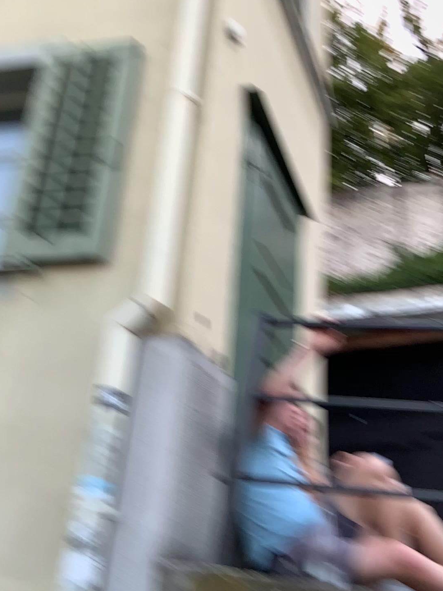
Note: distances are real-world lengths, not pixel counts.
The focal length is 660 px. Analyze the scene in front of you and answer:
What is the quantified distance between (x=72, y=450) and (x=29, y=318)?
24.0 inches

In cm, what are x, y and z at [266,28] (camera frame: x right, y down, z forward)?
(27, -160, 399)

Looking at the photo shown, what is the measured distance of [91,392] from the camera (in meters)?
2.39

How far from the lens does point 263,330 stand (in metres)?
2.56

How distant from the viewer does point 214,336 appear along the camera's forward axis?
261cm

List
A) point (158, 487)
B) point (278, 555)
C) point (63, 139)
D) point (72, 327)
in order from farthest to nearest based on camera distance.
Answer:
point (63, 139) → point (72, 327) → point (278, 555) → point (158, 487)

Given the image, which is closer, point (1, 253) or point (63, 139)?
point (1, 253)

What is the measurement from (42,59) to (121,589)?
8.56 ft

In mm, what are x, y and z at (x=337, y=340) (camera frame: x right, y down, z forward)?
(445, 170, 2501)

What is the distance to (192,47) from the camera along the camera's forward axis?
3.10 metres

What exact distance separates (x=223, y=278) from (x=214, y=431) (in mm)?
674

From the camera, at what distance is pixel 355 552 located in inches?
87.8

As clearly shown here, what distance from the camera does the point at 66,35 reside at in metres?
3.50

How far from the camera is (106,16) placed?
3490 mm

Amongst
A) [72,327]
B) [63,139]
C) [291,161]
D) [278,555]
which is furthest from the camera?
[291,161]

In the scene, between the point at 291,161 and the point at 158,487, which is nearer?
the point at 158,487

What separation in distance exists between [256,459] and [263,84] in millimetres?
2182

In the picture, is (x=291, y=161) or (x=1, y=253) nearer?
(x=1, y=253)

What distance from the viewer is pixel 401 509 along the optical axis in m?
2.67

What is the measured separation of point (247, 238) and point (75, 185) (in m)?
0.83

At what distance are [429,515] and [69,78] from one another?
2.66 meters

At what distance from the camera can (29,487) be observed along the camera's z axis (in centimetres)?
230

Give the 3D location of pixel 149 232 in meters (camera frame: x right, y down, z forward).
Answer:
(-0.29, -0.26, 2.71)
